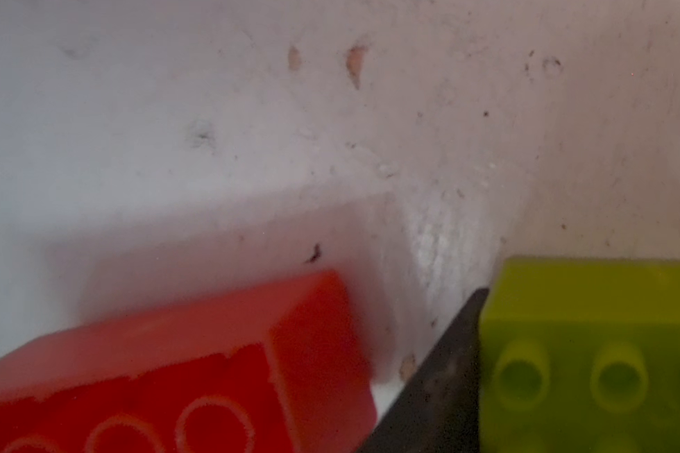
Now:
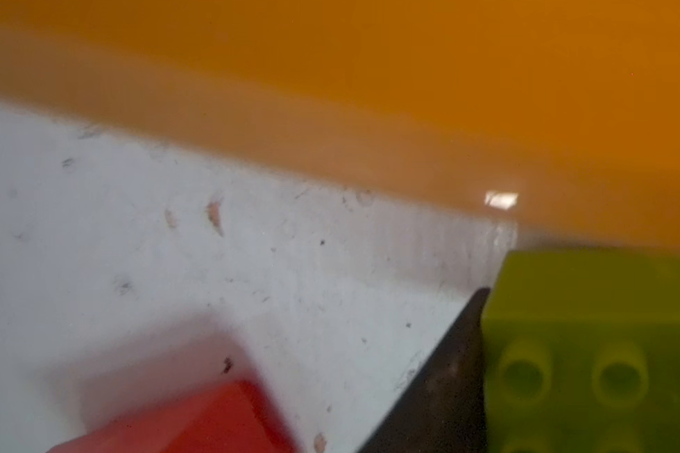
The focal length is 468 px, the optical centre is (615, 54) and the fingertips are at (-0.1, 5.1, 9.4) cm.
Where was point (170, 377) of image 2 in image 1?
[229, 261]
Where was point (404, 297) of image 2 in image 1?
[566, 192]
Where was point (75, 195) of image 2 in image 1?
[171, 9]
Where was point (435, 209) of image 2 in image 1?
[634, 91]
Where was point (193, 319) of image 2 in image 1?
[285, 190]
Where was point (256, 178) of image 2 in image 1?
[424, 25]
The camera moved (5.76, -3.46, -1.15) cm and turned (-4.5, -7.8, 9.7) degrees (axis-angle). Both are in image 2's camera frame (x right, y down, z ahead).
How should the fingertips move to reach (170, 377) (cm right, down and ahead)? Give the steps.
Match in image 1: (229, 261)
Lens distortion: small
With the camera's turn undone = (229, 261) rotated by (4.5, 7.8, -9.7) degrees = (367, 252)
Shift in x = 367 − 170 = 197 px
Pixels from centre = 367 − 615 = -248 px
Depth = (focal length × move right − pixels from centre × move ahead) ÷ shift = (468 × 5.76 − (-248) × (-1.15)) ÷ 197 = (2695.68 − 285.2) ÷ 197 = 2410.48 ÷ 197 = 12.2 cm
Right of the camera ≈ -11.6 cm
Down from the camera ≈ 7.9 cm
Offset = (right, down, depth) − fingertips = (-11.6, 7.9, 12.2) − (-0.1, 5.1, 9.4) = (-11.5, 2.8, 2.8) cm
Is that point where the fingertips would close? no
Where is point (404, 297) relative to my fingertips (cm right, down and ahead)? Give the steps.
Match in image 1: (566, 192)
Lens distortion: small
With the camera's turn undone = (566, 192) rotated by (4.5, 7.8, -9.7) degrees = (650, 154)
Shift in x = 650 − 404 = 246 px
Pixels from centre = 650 − 615 = 35 px
Depth = (focal length × move right − pixels from centre × move ahead) ÷ shift = (468 × 5.76 − 35 × (-1.15)) ÷ 246 = (2695.68 − (-40.25)) ÷ 246 = 2735.93 ÷ 246 = 11.1 cm
Right of the camera ≈ -5.0 cm
Down from the camera ≈ 5.4 cm
Offset = (right, down, depth) − fingertips = (-5.0, 5.4, 11.1) − (-0.1, 5.1, 9.4) = (-4.9, 0.3, 1.7) cm
Is that point where the fingertips would close? maybe
